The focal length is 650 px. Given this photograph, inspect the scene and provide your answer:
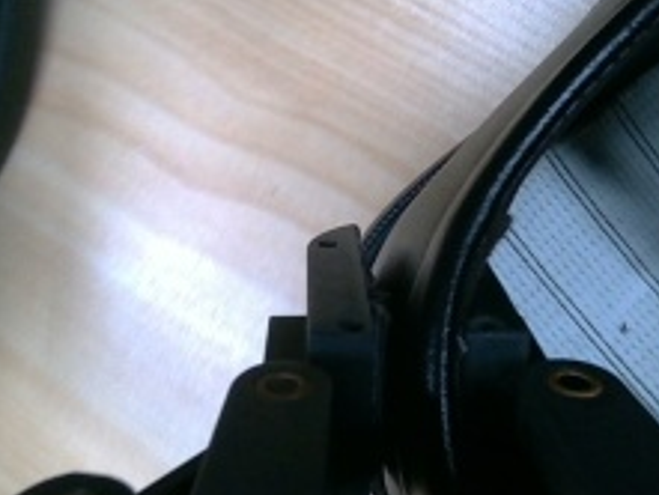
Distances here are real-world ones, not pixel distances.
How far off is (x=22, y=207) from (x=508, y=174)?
155mm

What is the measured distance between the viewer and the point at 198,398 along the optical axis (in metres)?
0.183

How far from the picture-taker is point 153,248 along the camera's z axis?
180mm

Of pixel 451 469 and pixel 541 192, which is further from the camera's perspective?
pixel 541 192

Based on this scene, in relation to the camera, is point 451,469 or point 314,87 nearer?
point 451,469

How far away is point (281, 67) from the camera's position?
171mm

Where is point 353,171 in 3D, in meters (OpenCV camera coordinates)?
(0.006, -0.020, 0.171)

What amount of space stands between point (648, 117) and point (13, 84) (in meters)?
0.162

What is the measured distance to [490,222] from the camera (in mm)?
74

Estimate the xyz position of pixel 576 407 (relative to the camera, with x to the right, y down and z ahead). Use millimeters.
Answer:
(26, 16, 67)

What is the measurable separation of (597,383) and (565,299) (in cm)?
9.5

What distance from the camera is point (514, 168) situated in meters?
0.072

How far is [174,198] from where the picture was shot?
0.178m

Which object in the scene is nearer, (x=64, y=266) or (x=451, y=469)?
(x=451, y=469)

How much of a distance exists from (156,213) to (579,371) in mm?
132

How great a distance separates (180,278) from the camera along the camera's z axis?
18.0 cm

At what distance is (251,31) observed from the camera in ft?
0.560

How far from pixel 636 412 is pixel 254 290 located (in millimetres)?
123

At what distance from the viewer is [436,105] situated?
0.166 m

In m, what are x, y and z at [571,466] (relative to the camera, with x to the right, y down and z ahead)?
(0.022, 0.020, 0.059)

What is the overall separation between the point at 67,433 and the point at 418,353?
0.148m
